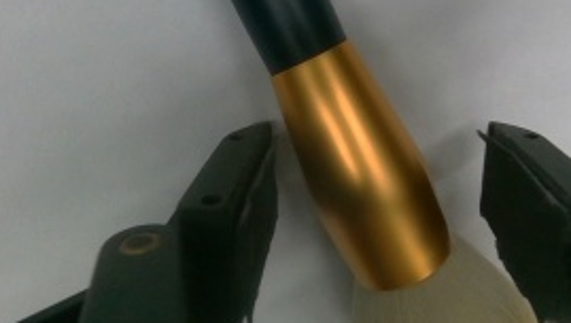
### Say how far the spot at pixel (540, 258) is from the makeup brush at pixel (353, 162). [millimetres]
34 millimetres.

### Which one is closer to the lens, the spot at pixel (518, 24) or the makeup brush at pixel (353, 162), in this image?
The makeup brush at pixel (353, 162).

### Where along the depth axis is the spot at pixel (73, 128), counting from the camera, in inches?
4.0 inches.

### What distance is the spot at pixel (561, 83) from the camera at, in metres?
0.113 metres.

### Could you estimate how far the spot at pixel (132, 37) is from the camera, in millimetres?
98 millimetres.

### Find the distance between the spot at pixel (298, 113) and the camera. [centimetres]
7.8 centimetres.

